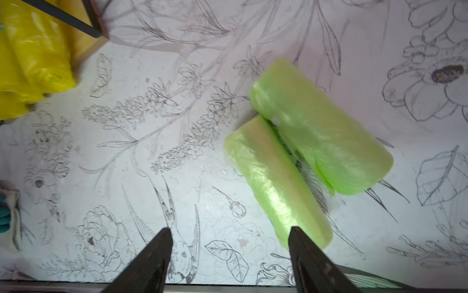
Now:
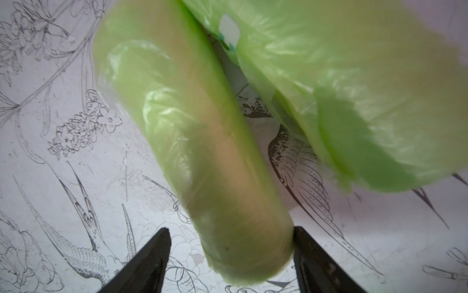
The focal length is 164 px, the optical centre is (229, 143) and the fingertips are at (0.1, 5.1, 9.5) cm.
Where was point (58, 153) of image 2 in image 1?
[157, 170]
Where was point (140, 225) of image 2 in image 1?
[205, 219]
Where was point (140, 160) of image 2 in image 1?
[211, 176]
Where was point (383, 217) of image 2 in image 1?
[359, 215]
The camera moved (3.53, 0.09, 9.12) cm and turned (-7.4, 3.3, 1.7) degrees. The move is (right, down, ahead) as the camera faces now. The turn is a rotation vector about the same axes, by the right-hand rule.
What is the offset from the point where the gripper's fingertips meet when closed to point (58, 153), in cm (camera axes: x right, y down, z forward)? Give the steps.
Same point in image 1: (157, 170)
Lens distortion: small
With the camera's turn undone = (157, 170) rotated by (7.4, -3.3, -1.7) degrees = (147, 151)
Disparity in x = 147 - 58 = 89 px
Pixels from centre = 147 - 229 = -82 px
Depth = (focal length · move right - pixels from centre · move ahead) / disparity = (164 · 3.53 - (-82) · 9.12) / 89 = (578.92 - (-747.84)) / 89 = 1326.76 / 89 = 14.9 cm
Right of the camera = (x - centre x) · depth / focal length = (58 - 229) · 14.9 / 164 = -15.5 cm
Down from the camera = (y - centre y) · depth / focal length = (153 - 143) · 14.9 / 164 = 0.9 cm
Offset = (right, down, depth) - fingertips = (-15.5, 0.9, 14.9) - (0.1, 5.1, 9.5) = (-15.6, -4.2, 5.4) cm
Between the fingers? no
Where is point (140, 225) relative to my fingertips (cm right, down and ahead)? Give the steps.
Same point in image 1: (205, 219)
Lens distortion: small
With the camera's turn undone = (205, 219) rotated by (7.4, -3.3, -1.7) degrees = (199, 196)
Disparity in x = 199 - 140 = 59 px
Pixels from centre = 199 - 229 = -30 px
Depth = (focal length · move right - pixels from centre · move ahead) / disparity = (164 · 3.53 - (-30) · 9.12) / 59 = (578.92 - (-273.6)) / 59 = 852.52 / 59 = 14.4 cm
Right of the camera ≈ -7.8 cm
Down from the camera ≈ 6.8 cm
Offset = (right, down, depth) - fingertips = (-7.8, 6.8, 14.4) - (0.1, 5.1, 9.5) = (-7.9, 1.7, 4.9) cm
Between the fingers? no
